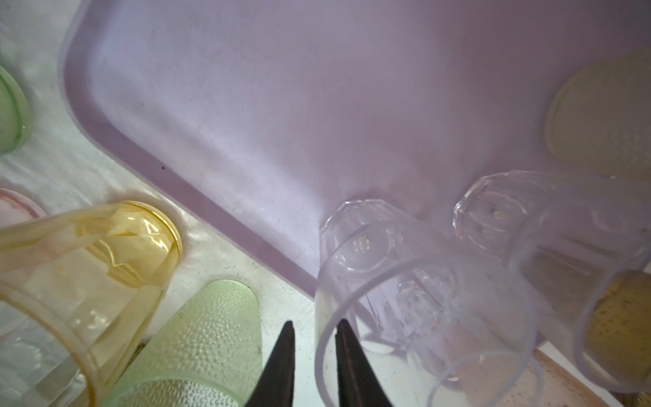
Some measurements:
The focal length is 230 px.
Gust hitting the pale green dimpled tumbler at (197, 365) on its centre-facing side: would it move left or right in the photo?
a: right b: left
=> b
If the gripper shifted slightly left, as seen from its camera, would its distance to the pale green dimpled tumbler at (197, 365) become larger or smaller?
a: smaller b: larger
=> a
